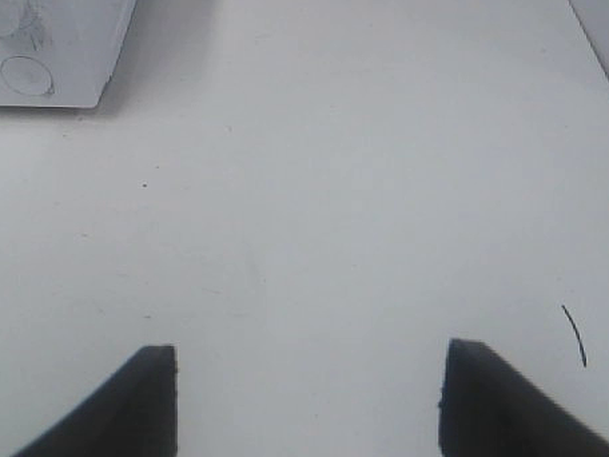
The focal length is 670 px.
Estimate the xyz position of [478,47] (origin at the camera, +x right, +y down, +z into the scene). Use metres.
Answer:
(0.158, -0.164, 0.605)

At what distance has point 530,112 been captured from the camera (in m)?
0.549

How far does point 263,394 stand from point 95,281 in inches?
5.32

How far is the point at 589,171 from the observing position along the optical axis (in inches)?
19.92

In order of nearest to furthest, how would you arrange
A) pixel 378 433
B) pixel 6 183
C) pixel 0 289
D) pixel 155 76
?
pixel 378 433, pixel 0 289, pixel 6 183, pixel 155 76

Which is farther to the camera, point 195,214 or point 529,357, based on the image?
point 195,214

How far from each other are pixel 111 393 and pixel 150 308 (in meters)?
0.330

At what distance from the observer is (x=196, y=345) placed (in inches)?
15.87

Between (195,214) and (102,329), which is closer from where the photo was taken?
(102,329)

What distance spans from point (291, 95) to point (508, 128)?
0.178 meters

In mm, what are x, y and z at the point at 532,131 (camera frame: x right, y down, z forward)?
(182, -78, 534)

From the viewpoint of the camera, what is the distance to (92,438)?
0.278 ft

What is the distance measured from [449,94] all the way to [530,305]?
8.36 inches

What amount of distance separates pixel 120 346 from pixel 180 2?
1.216 ft

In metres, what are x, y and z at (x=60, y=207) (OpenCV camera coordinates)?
(-0.170, -0.015, 0.470)

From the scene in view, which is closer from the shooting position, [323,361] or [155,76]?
[323,361]

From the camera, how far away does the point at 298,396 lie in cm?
38.3

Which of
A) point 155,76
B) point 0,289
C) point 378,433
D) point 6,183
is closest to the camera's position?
point 378,433

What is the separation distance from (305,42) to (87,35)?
204 millimetres

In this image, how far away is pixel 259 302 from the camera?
1.388ft

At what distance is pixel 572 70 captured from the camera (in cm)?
58.7

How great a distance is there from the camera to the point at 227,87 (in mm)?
558

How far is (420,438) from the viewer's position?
1.210ft
